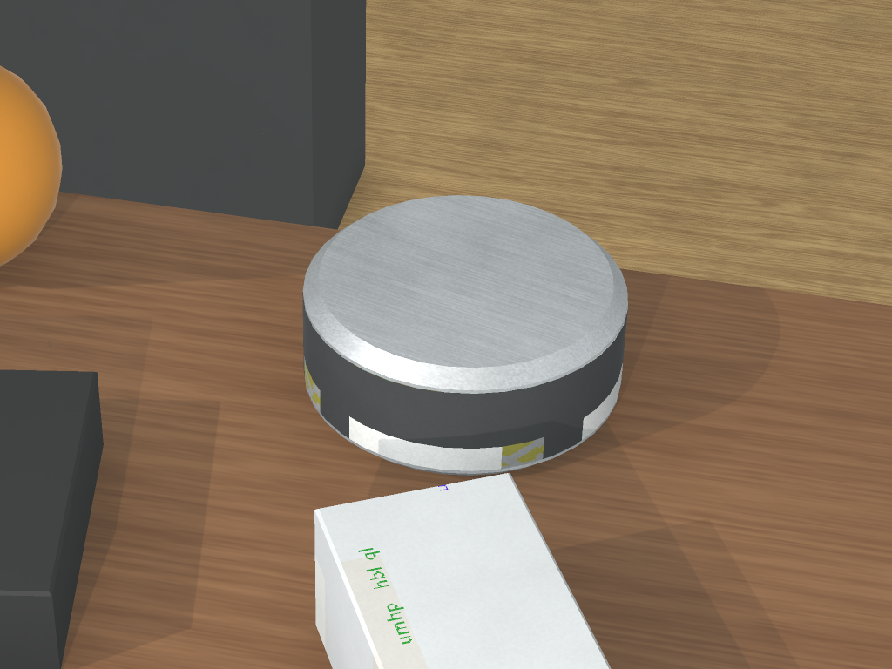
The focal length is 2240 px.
Between the can at (x=463, y=334) and point (x=274, y=451), the distance is 60 millimeters.
The depth gap between the can at (x=463, y=334) and the farther point (x=636, y=262) is 1399 millimeters.
Between point (x=407, y=194) and point (x=418, y=386), the more distant from the lens is point (x=407, y=194).
From the camera's viewpoint, the closer of point (x=351, y=546) and point (x=435, y=204) is point (x=351, y=546).
The z-distance from the camera to point (x=35, y=127) is 614 millimeters.
The z-distance from the camera to point (x=274, y=451) is 579 millimeters.
